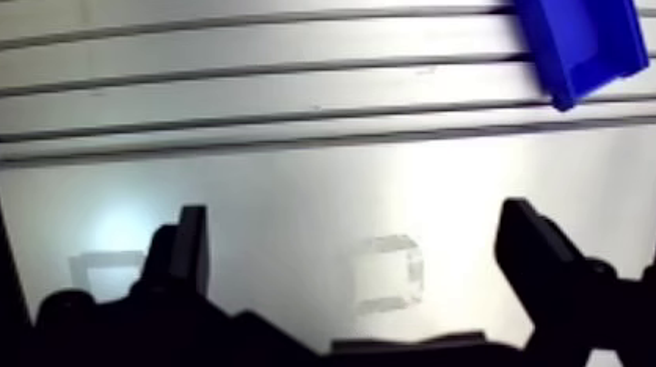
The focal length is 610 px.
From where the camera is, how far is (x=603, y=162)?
65.2 cm

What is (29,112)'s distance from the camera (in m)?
0.562

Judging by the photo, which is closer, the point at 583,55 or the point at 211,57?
the point at 211,57

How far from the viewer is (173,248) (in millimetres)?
139

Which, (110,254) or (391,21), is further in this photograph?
(110,254)

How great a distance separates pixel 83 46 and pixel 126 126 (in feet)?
0.303

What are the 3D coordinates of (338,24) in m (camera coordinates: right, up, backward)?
(0.011, 0.154, -0.571)

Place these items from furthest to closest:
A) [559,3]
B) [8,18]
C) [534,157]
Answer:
[534,157], [559,3], [8,18]

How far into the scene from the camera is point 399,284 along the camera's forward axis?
678 mm

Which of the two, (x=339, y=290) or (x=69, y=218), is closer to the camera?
(x=69, y=218)

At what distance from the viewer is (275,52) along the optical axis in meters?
0.573

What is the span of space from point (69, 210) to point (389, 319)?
0.382m

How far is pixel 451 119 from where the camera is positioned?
624 millimetres

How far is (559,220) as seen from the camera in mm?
673

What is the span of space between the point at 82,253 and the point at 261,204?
0.205m

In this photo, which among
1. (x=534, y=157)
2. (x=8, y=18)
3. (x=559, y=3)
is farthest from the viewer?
(x=534, y=157)

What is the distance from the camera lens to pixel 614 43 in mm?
583

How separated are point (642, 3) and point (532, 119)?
19.3 centimetres

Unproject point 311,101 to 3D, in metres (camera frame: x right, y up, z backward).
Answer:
(-0.016, 0.082, -0.596)

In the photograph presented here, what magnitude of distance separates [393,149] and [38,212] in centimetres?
38.2

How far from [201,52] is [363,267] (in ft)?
0.950

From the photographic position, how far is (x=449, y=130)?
0.627 m

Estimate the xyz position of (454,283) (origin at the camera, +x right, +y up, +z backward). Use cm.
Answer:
(14.8, -11.6, -68.8)
